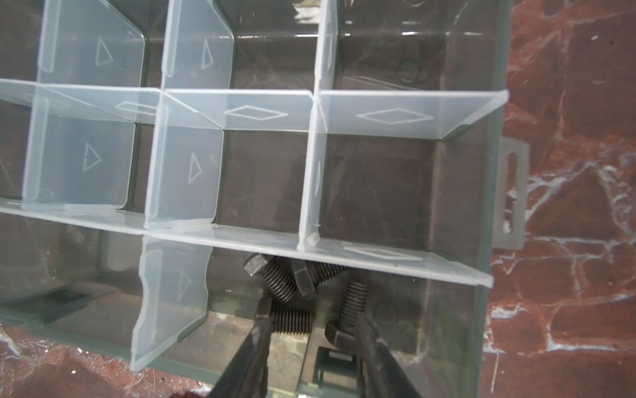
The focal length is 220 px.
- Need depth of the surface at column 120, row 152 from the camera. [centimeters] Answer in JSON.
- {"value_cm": 16.0}
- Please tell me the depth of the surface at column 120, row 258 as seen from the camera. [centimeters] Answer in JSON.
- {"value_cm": 17.2}
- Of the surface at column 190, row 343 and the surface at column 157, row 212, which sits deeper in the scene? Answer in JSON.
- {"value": "surface at column 190, row 343"}
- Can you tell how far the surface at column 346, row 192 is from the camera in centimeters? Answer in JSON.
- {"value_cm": 14.4}
